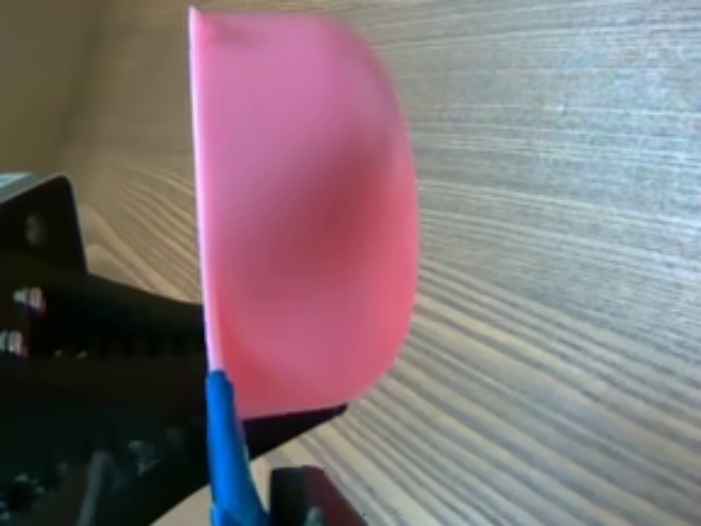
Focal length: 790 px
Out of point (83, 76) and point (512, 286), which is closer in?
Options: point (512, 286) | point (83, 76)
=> point (512, 286)
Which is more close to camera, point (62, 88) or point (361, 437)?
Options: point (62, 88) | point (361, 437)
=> point (361, 437)
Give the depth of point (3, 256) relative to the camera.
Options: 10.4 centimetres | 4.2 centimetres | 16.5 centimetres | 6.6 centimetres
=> 16.5 centimetres
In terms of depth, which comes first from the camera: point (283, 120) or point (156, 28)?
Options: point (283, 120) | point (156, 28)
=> point (283, 120)
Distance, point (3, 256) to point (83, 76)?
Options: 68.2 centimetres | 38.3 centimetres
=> 68.2 centimetres
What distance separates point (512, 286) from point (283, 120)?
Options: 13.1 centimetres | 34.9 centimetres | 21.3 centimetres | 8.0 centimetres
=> 21.3 centimetres
